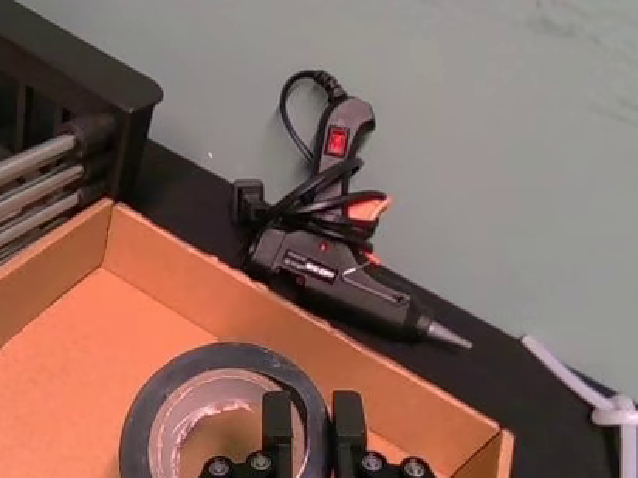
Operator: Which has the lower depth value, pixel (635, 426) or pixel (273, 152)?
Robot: Pixel (635, 426)
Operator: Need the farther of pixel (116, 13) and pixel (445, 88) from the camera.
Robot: Pixel (116, 13)
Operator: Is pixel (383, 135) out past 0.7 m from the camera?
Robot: No
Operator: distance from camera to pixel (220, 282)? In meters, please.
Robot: 0.268 m
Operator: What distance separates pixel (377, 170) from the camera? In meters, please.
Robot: 0.341 m
